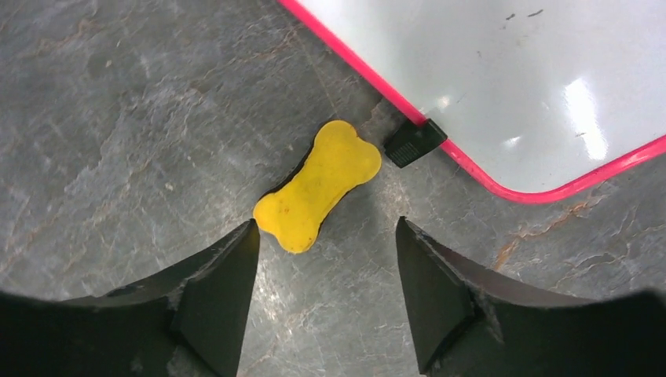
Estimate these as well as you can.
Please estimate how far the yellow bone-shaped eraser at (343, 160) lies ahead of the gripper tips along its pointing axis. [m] 0.041
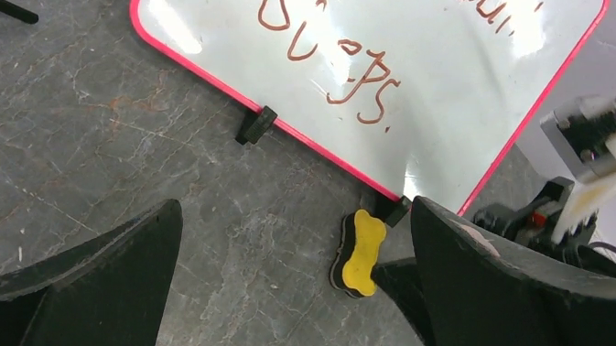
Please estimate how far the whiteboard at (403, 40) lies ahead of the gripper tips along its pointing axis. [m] 0.212
